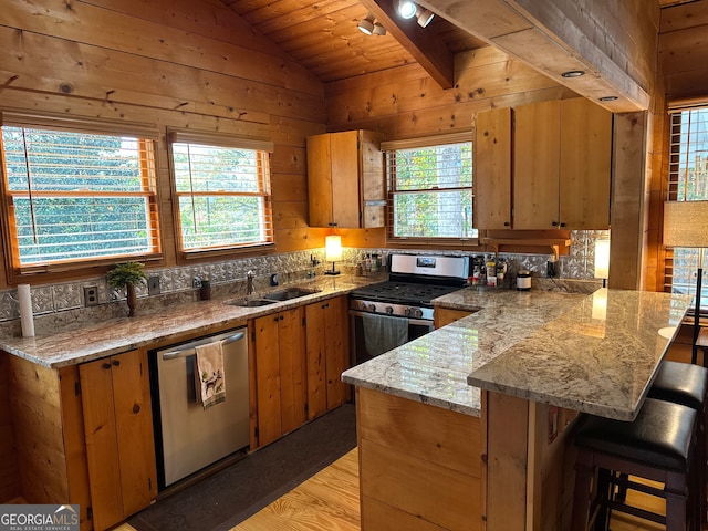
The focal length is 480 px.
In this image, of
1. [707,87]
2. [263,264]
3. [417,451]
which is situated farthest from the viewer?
[263,264]

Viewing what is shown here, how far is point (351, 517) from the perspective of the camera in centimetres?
248

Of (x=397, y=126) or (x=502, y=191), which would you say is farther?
(x=397, y=126)

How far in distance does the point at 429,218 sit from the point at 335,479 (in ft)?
7.53

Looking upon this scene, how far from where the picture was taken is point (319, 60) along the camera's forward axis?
4.24 meters

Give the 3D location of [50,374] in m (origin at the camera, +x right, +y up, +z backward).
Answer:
(-1.45, -0.52, -2.30)

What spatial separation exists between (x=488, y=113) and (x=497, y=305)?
136 centimetres

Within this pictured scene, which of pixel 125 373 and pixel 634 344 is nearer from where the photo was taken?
pixel 634 344

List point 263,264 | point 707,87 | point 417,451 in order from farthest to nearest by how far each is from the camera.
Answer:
point 263,264 > point 707,87 > point 417,451

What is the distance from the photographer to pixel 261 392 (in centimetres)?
325

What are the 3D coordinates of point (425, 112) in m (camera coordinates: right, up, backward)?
(0.60, 1.29, -4.04)

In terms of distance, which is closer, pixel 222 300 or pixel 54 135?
pixel 54 135

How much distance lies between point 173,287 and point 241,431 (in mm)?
1122

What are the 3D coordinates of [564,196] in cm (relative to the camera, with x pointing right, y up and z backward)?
(137, 45, -312)

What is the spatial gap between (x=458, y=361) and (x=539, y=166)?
178cm

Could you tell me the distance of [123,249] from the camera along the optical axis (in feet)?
10.4

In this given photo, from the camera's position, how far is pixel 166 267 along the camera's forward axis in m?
3.39

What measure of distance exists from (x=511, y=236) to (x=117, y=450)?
9.54 ft

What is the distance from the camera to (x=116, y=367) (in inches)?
96.7

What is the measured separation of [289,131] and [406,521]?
132 inches

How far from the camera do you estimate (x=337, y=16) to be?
11.9ft

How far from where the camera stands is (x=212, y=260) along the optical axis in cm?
368

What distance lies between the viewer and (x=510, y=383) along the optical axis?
4.71ft
